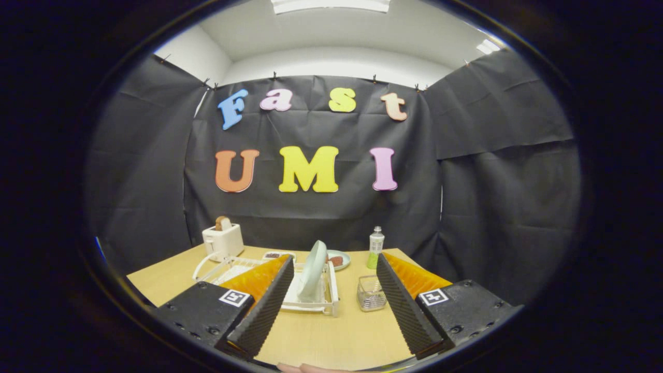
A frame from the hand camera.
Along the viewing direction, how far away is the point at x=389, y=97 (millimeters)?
1021
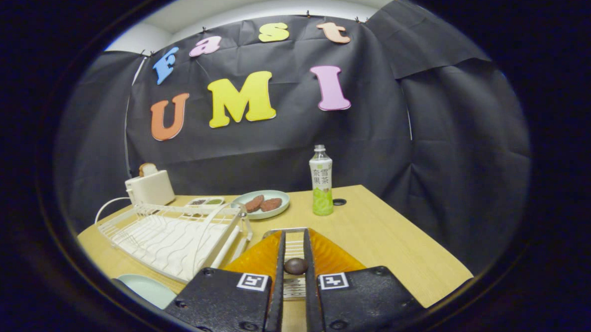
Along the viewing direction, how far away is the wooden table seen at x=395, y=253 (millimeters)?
204
